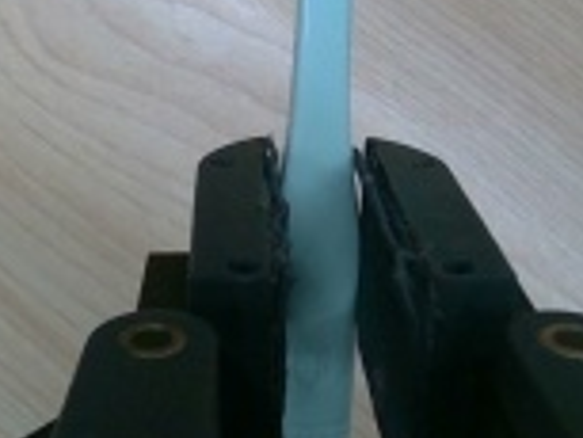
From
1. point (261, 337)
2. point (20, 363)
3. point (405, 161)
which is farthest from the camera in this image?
point (20, 363)

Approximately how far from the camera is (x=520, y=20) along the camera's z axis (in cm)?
19.3

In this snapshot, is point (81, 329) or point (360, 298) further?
point (81, 329)

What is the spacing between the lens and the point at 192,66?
19.3cm

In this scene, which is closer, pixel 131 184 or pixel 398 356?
pixel 398 356

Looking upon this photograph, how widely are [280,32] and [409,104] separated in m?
0.035

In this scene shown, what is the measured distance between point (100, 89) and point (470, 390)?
13.7cm

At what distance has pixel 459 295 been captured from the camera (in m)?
0.078

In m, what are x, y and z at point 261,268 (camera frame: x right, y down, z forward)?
(-0.003, 0.005, 0.080)

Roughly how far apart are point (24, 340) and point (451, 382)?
133 millimetres

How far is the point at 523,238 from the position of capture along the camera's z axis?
0.189 m

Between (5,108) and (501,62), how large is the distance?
0.117 meters

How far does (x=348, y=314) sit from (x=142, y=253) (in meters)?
0.097

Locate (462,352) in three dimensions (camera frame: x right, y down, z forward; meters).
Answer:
(0.016, 0.012, 0.079)

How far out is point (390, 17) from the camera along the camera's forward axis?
0.634 ft

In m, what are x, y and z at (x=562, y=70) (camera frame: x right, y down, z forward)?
(0.062, -0.034, 0.192)

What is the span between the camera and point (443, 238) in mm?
84

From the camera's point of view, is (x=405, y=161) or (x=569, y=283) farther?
(x=569, y=283)

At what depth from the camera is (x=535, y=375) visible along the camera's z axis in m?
0.070

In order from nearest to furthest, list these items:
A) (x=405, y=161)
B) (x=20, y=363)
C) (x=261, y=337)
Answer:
(x=261, y=337) < (x=405, y=161) < (x=20, y=363)

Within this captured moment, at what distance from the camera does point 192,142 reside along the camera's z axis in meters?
0.192

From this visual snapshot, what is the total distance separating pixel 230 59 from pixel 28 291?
0.072m

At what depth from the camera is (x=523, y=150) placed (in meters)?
0.191
